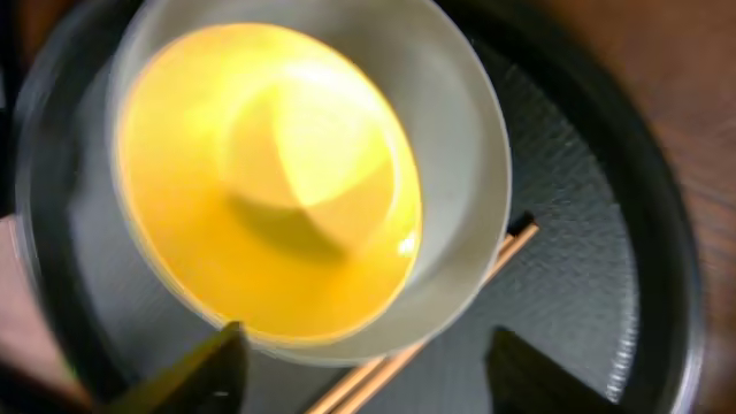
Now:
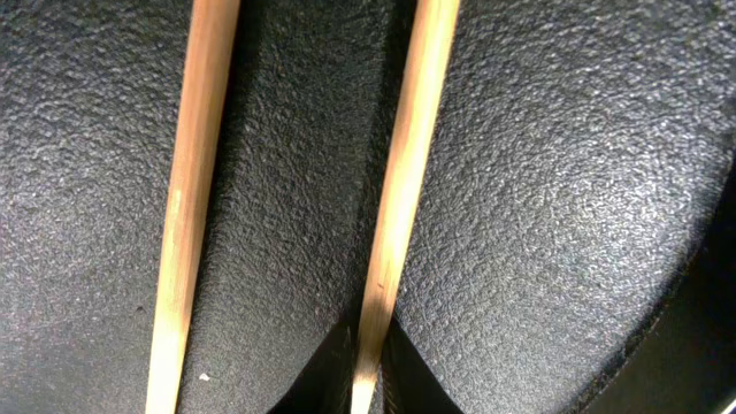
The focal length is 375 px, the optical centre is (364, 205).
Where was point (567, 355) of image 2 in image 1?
out of view
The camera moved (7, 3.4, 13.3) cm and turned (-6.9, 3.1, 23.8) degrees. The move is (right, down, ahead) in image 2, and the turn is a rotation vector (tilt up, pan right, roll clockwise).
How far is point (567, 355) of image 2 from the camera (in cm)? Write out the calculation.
Match in image 1: out of view, so can't triangulate
Depth ≈ 9.8 cm
